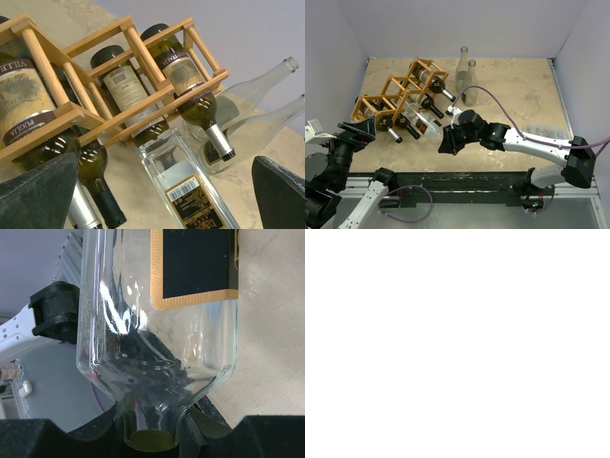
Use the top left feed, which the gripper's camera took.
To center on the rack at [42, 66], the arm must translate left.
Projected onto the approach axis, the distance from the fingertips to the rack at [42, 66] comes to 156 mm.
